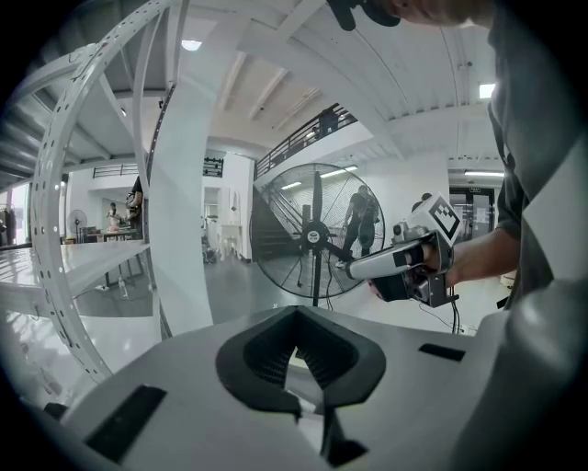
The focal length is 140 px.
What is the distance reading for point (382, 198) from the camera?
265.4 centimetres

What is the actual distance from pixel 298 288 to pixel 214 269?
6.828 ft

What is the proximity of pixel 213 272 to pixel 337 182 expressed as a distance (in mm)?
2444

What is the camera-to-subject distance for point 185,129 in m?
0.414

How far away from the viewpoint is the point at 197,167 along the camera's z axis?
0.490 meters

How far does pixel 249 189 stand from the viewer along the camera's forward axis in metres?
2.478

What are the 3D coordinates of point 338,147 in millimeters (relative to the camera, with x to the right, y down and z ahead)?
(878, -1743, 2373)

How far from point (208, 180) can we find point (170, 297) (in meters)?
5.517

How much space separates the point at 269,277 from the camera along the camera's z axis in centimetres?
86.7

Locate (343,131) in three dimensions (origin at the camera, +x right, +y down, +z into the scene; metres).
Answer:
(0.950, -2.030, 2.204)

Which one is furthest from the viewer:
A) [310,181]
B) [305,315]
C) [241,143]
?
[241,143]

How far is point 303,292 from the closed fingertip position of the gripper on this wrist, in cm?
83.9

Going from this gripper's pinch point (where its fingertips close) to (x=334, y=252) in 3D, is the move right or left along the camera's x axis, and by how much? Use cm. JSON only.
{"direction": "right", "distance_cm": 22.5}

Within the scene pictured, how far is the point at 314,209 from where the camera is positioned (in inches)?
28.82

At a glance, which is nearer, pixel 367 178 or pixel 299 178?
pixel 299 178

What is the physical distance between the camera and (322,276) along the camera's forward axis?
0.843m

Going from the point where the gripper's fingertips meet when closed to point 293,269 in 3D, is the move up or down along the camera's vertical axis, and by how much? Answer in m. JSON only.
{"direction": "down", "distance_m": 0.156}

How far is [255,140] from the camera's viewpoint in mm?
4653

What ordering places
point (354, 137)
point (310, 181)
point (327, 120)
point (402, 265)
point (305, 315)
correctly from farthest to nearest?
point (327, 120)
point (354, 137)
point (310, 181)
point (402, 265)
point (305, 315)

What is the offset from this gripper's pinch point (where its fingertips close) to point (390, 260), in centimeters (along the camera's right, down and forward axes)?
(11.8, -2.2, 4.9)

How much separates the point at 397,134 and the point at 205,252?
4053 mm

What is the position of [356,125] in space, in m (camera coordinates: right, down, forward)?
(1.126, -1.980, 1.953)

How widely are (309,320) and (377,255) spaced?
13.6cm

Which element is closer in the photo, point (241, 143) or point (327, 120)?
point (327, 120)

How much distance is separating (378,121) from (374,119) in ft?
0.412

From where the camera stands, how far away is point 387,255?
162mm
